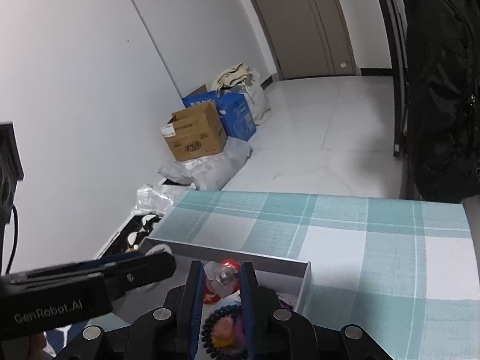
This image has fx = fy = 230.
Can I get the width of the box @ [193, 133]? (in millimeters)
Around 289 mm, I'd say.

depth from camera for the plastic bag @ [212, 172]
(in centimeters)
Its depth is about 106.3 cm.

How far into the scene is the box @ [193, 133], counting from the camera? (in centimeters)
107.3 cm from the camera.

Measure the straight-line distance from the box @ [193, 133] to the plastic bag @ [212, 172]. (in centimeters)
Around 21.7 cm.

